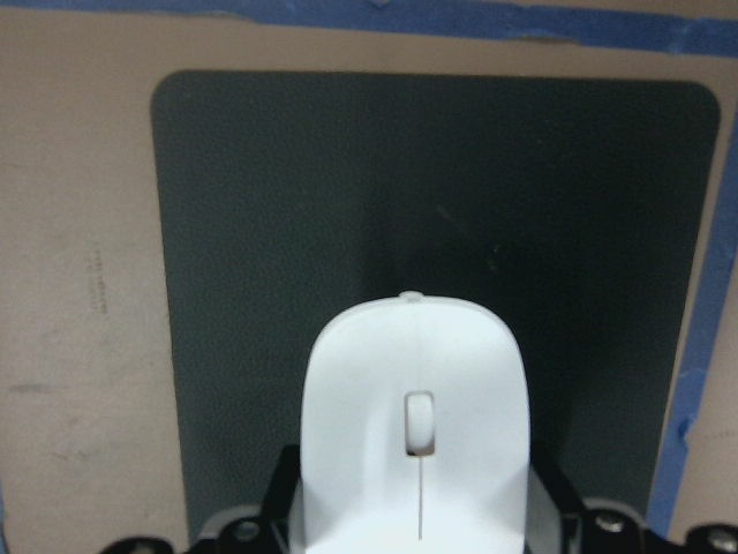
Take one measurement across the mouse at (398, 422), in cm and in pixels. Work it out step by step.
True span ≈ 5.7 cm
Edge pixels: (301, 422), (528, 422)
Span in pixels = 528 − 301 = 227 px
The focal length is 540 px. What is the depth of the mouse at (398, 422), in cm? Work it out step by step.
Depth = focal length × true span ÷ span in pixels = 540 × 5.7 ÷ 227 = 13.6 cm
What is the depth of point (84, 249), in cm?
16.2
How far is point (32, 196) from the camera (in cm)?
15.7
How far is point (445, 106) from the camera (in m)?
0.15
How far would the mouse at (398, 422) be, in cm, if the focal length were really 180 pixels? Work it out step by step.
Depth = focal length × true span ÷ span in pixels = 180 × 5.7 ÷ 227 = 4.5 cm
